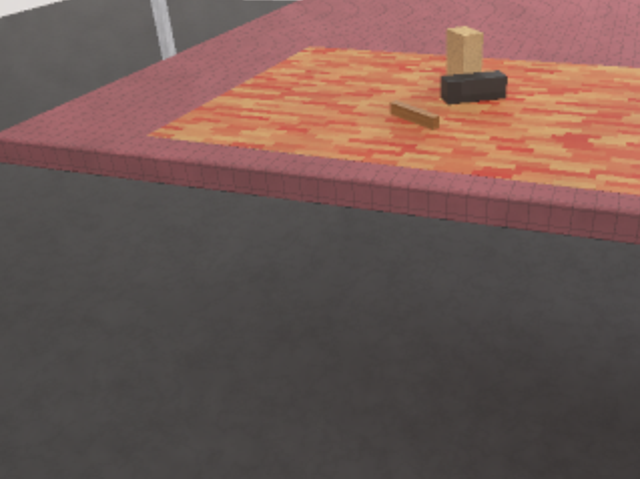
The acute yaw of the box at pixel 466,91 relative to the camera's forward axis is 85 deg.
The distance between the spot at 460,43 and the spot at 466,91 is 6 centimetres.
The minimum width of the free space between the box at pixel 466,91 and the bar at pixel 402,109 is 6 centimetres.
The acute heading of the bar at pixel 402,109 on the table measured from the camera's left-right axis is 56 deg.
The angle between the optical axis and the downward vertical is 61 deg.
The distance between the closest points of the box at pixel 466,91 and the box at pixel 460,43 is 1 centimetre.
